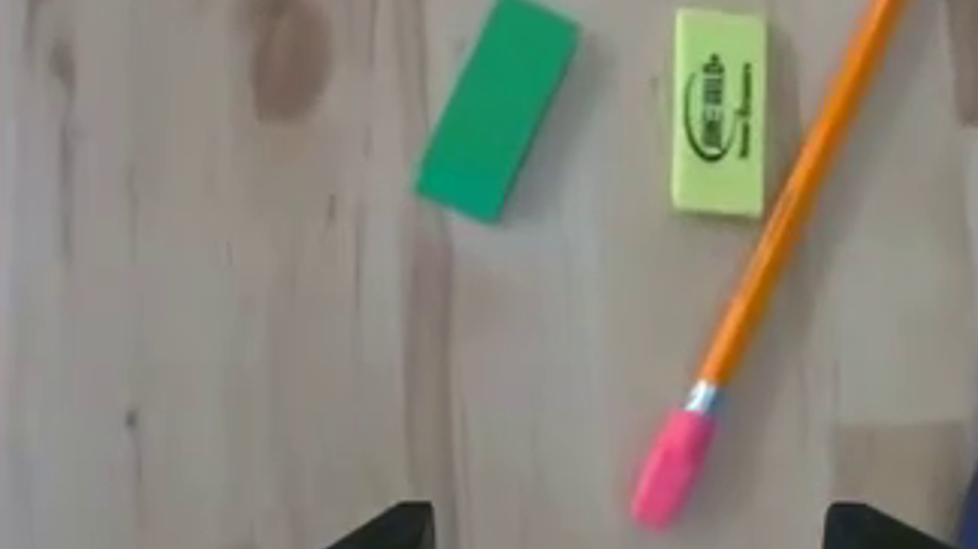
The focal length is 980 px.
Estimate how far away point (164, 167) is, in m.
0.213
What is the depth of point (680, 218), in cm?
22.2
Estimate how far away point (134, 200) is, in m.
0.211
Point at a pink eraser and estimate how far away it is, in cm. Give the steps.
Position in the image: (677, 453)
Edges: (646, 527), (696, 410)
Size in pixels = √((696 − 646)² + (527 − 410)²) = 127 px
Actual size ≈ 2.7 cm
Distance from the camera = focal length × actual size / size in pixels = 980 × 2.7 / 127 = 20.8 cm
